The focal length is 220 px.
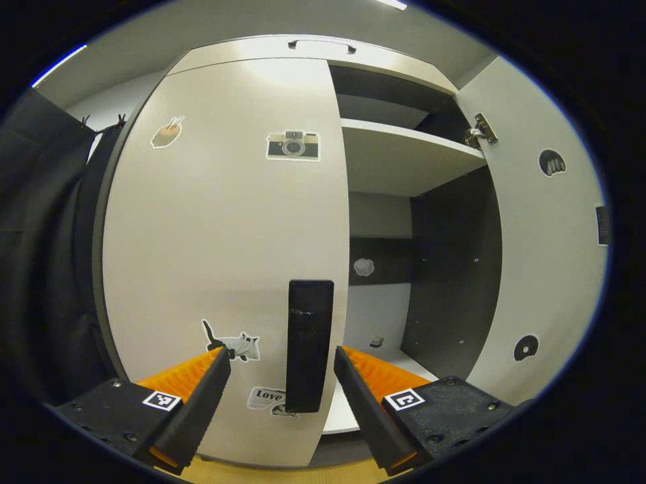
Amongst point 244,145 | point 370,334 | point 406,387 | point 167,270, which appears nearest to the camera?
point 406,387

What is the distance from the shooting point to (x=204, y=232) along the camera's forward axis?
0.166 meters

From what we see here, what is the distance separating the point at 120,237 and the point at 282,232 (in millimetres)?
172

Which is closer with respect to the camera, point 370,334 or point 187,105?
point 187,105

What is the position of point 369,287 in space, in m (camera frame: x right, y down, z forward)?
(0.116, 0.122, 0.503)

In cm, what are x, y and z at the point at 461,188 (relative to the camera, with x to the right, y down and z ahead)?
(26.2, -11.0, 32.9)

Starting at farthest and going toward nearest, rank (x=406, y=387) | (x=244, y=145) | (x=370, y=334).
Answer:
(x=370, y=334) > (x=244, y=145) > (x=406, y=387)

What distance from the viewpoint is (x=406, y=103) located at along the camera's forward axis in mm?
322

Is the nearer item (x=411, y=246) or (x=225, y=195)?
(x=225, y=195)

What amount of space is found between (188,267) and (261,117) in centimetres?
18.4

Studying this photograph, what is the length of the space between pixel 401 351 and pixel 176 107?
0.729 meters

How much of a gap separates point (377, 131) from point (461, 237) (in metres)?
0.258

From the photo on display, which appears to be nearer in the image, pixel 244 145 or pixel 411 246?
pixel 244 145

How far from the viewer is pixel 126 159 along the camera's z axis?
15.1cm

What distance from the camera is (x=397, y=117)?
0.390 meters

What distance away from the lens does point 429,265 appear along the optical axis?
0.441m

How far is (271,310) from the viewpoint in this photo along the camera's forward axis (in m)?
0.172

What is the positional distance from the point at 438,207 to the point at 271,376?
0.443 meters

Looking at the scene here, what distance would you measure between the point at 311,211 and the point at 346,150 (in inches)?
6.25

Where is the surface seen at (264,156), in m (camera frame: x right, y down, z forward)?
(-0.051, -0.091, 0.180)

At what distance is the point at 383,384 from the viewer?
8.9 cm

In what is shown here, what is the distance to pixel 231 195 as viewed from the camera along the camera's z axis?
0.172m

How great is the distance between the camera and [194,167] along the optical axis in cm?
16.7
